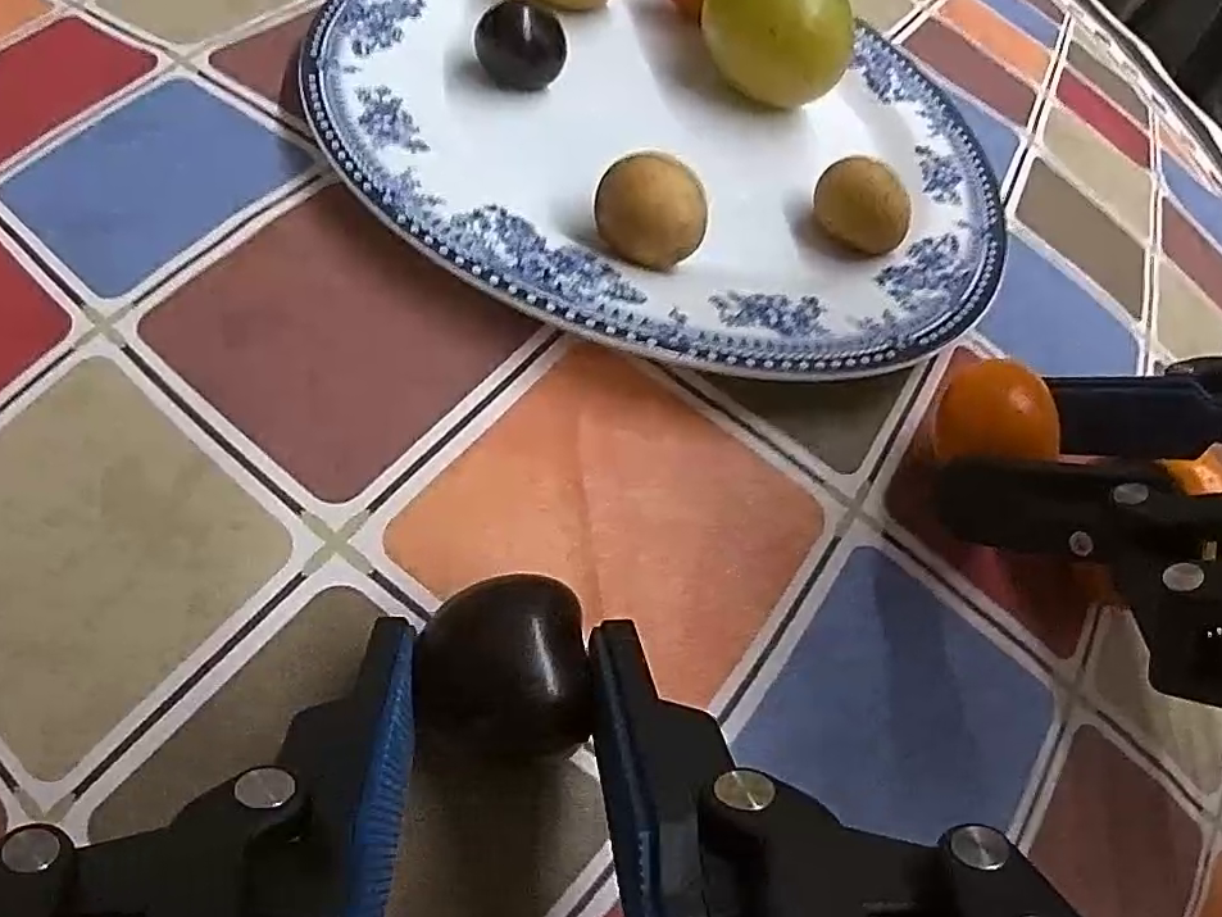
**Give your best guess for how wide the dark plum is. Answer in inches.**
1.0 inches

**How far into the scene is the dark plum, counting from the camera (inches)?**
4.1 inches

